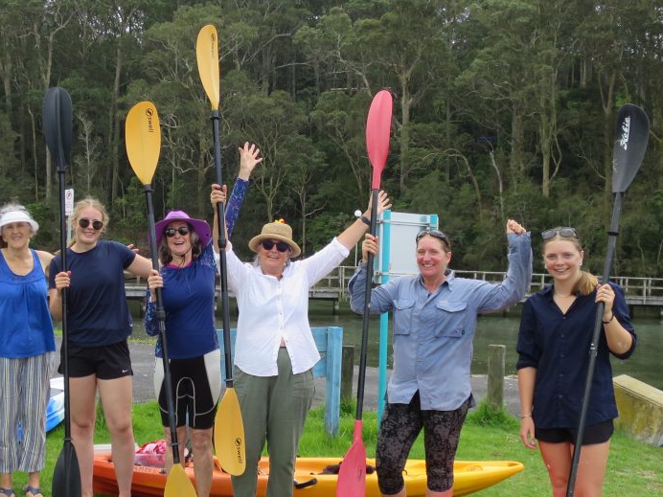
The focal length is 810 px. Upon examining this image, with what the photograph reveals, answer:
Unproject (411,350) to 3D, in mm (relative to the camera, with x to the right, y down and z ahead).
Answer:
(363, 466, 3754)

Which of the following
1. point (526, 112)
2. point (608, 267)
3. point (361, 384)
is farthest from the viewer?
point (526, 112)

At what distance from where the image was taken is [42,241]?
3903cm

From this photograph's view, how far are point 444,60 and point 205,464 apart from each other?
123ft

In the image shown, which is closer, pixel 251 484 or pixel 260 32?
pixel 251 484

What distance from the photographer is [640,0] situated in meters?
37.4

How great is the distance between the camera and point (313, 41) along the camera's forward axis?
136 ft

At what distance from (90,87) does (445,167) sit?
63.8 feet

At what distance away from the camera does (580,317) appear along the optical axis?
11.3ft

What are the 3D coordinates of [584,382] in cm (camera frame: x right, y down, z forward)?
(103, 55, 340)

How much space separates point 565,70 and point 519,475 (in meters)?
38.9

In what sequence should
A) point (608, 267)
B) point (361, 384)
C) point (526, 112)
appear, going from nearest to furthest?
point (608, 267) → point (361, 384) → point (526, 112)

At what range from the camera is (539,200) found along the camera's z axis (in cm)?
3847

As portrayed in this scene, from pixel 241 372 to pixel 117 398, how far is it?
2.33ft

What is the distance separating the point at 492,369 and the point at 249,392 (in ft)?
14.6

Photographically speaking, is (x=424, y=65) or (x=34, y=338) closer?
(x=34, y=338)

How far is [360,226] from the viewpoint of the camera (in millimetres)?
4277

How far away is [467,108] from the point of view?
40.8 meters

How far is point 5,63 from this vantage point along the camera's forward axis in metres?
43.8

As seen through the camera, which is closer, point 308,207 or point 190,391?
point 190,391

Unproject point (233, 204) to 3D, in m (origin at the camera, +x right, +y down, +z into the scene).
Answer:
(-0.49, -0.22, 4.00)

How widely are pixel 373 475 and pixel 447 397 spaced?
1300 mm

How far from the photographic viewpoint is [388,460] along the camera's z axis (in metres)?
3.72
